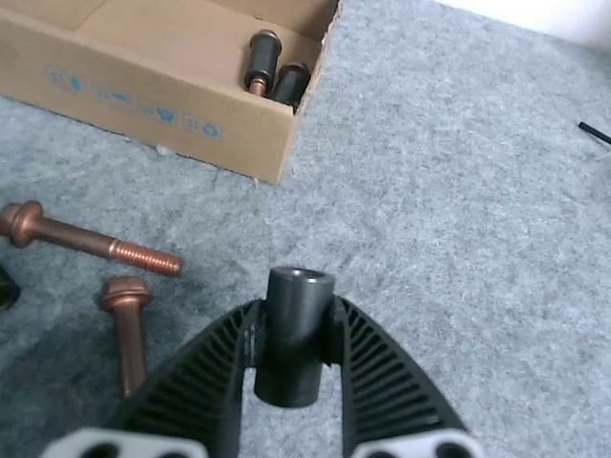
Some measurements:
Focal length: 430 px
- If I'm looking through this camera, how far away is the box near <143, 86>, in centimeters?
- About 19.8 centimeters
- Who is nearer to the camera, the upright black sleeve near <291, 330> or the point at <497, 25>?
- The upright black sleeve near <291, 330>
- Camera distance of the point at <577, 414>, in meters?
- About 0.197 meters
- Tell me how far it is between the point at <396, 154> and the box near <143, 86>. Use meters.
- About 0.148 meters
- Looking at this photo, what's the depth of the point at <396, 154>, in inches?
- About 10.6 inches
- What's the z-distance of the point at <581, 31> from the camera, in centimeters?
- About 41.0 centimeters
